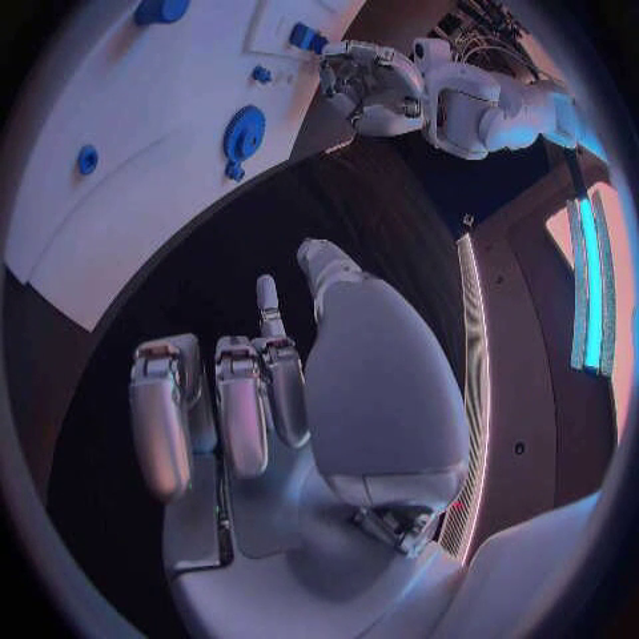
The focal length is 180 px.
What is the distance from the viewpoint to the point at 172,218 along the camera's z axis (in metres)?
0.151

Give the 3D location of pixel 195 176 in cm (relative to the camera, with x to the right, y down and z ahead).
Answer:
(-12.9, -12.4, 14.4)

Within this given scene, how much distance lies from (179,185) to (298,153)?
10.69 inches

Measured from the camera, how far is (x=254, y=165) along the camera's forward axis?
226 mm

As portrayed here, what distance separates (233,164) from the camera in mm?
176

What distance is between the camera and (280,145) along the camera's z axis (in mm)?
241

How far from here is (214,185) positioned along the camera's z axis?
183mm

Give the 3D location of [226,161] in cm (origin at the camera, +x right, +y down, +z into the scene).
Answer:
(-10.7, -15.4, 17.1)

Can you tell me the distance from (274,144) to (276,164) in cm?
5.0

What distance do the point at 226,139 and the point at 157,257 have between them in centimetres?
13.7

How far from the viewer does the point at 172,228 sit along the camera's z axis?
16.0cm

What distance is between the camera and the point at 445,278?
1551 mm

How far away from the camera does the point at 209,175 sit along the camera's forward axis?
162 millimetres

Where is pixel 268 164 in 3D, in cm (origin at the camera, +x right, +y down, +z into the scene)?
(-7.9, -21.0, 25.5)

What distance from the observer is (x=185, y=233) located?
0.618 ft
